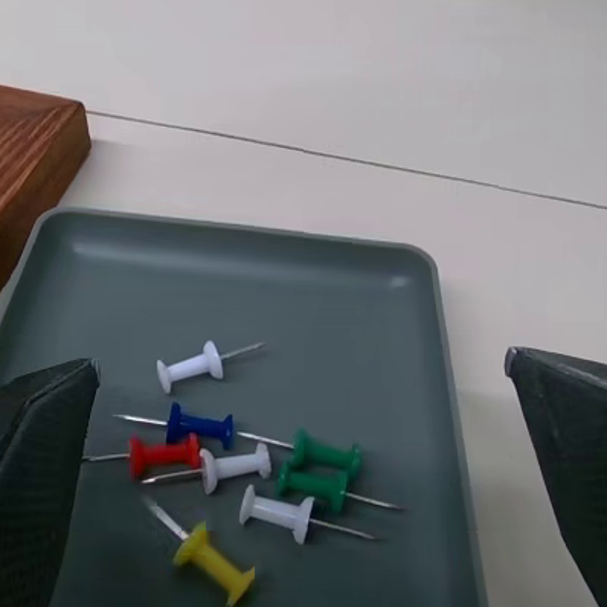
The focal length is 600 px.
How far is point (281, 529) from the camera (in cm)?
12.1
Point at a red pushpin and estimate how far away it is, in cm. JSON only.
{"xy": [185, 452], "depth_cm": 12.6}
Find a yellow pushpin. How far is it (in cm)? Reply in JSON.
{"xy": [195, 551], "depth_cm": 11.1}
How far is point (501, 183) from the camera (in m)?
0.200
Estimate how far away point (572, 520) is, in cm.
8.3
